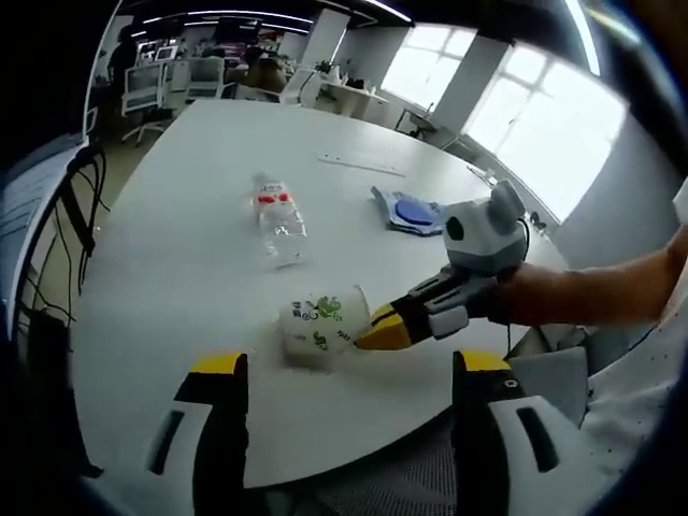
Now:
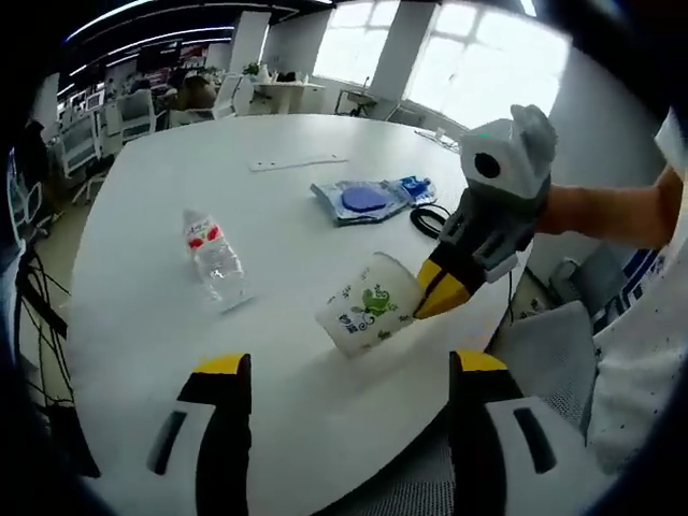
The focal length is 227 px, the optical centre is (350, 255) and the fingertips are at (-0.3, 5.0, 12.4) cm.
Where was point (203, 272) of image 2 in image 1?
[266, 227]
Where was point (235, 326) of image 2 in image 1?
[284, 282]
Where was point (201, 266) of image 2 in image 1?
[264, 222]
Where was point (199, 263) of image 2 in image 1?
[263, 219]
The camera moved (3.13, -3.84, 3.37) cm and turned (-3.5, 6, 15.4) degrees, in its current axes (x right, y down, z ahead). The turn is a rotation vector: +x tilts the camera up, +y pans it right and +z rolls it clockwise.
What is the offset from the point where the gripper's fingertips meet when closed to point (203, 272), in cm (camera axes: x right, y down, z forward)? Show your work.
Match in image 1: (266, 227)
Lens distortion: too large to triangulate
Estimated depth ≈ 22.9 cm
Right of the camera ≈ -17.4 cm
Down from the camera ≈ 2.1 cm
From the fingertips = (right, down, depth) - fingertips = (-17.4, 2.1, 22.9) - (-0.3, 5.0, 12.4) = (-17.1, -2.9, 10.5) cm
Would the fingertips close on that exact spot? no
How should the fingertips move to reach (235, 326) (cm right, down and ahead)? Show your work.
Match in image 1: (284, 282)
Lens distortion: too large to triangulate
Estimated depth ≈ 22.9 cm
Right of the camera ≈ -13.2 cm
Down from the camera ≈ 8.2 cm
From the fingertips = (right, down, depth) - fingertips = (-13.2, 8.2, 22.9) - (-0.3, 5.0, 12.4) = (-12.9, 3.2, 10.5) cm
Would the fingertips close on that exact spot? no
